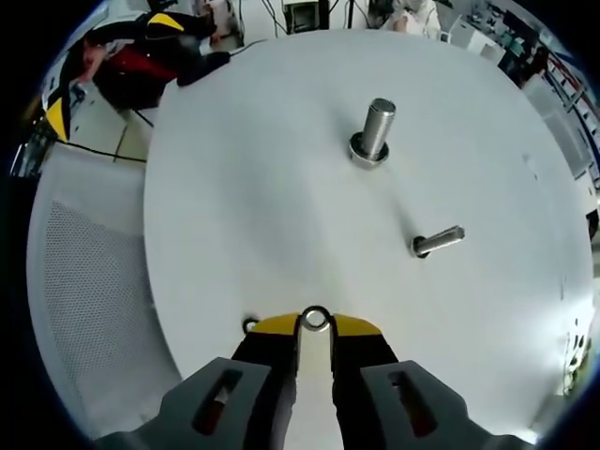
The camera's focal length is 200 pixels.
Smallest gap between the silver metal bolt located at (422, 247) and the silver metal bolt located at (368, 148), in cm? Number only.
6.7
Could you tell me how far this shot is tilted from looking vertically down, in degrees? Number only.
17
